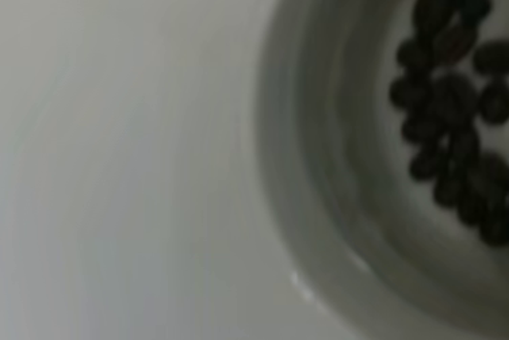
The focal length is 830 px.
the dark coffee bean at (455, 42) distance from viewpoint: 201 mm.
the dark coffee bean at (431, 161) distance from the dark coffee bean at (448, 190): 8 mm.
